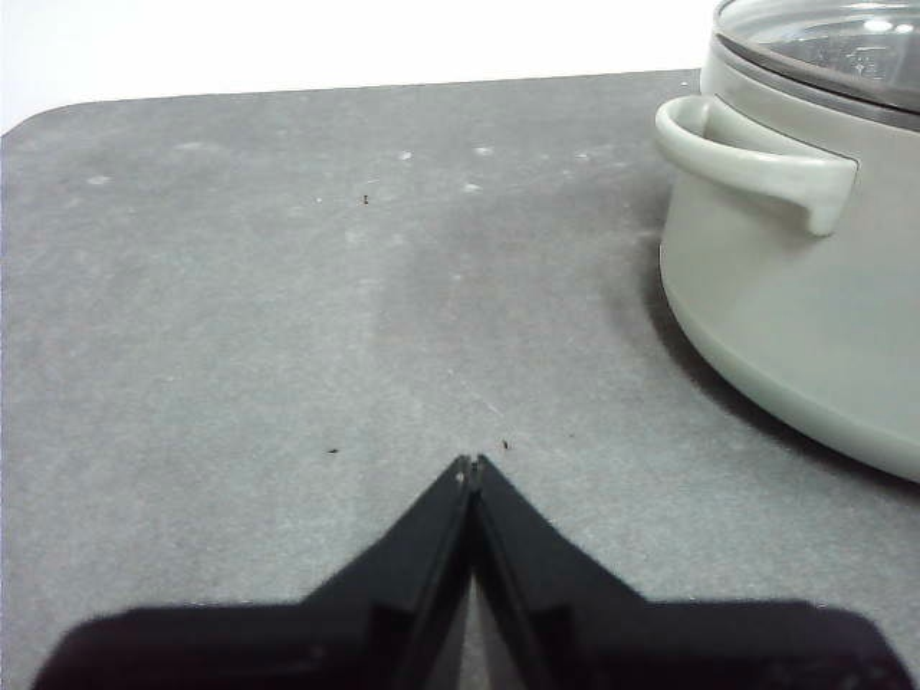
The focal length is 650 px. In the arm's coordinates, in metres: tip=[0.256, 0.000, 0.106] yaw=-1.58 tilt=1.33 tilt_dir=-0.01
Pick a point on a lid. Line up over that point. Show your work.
Lid: pixel (867, 58)
Where the gripper would land: below the picture
Offset right in the picture ~ 0.199 m
Offset up in the picture ~ 0.252 m
Picture right, in the arm's axes = (cos(yaw), sin(yaw)) = (cos(-1.58), sin(-1.58)) = (-0.009, -1.000)
Picture up, in the arm's axes = (-sin(yaw), cos(yaw)) = (1.000, -0.009)
Move = offset right * picture right + offset up * picture up = 0.199 * (-0.009, -1.000) + 0.252 * (1.000, -0.009) = (0.250, -0.201) m
Goal = tip + move = (0.256, 0.000) + (0.250, -0.201) = (0.506, -0.201) m
Length of the move = sqrt(0.250**2 + (-0.201)**2) = 0.321 m
Already lined up (within 0.02 m)? 0.321 >= 0.02, so no
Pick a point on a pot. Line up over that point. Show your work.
Pot: pixel (791, 243)
Where the gripper would land: below the picture
Offset right in the picture ~ 0.108 m
Offset up in the picture ~ 0.107 m
Picture right, in the arm's axes = (cos(yaw), sin(yaw)) = (cos(-1.58), sin(-1.58)) = (-0.009, -1.000)
Picture up, in the arm's axes = (-sin(yaw), cos(yaw)) = (1.000, -0.009)
Move = offset right * picture right + offset up * picture up = 0.108 * (-0.009, -1.000) + 0.107 * (1.000, -0.009) = (0.106, -0.109) m
Goal = tip + move = (0.256, 0.000) + (0.106, -0.109) = (0.362, -0.109) m
Length of the move = sqrt(0.106**2 + (-0.109)**2) = 0.152 m
Already lined up (within 0.02 m)? 0.152 >= 0.02, so no
